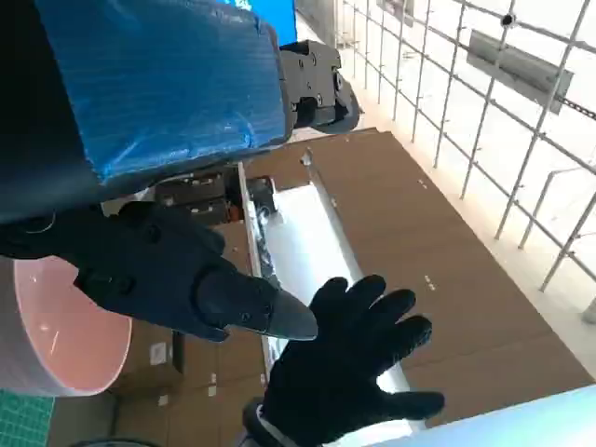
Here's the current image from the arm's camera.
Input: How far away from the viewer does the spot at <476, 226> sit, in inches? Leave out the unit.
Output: 117.7
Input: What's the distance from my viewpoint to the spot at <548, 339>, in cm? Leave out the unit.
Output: 200.2
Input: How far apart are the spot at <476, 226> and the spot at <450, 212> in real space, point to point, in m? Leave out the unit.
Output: 0.391
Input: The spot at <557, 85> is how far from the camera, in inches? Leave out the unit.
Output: 95.1
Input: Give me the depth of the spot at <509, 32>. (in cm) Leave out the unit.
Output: 275.0
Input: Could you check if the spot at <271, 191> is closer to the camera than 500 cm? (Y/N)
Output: Y
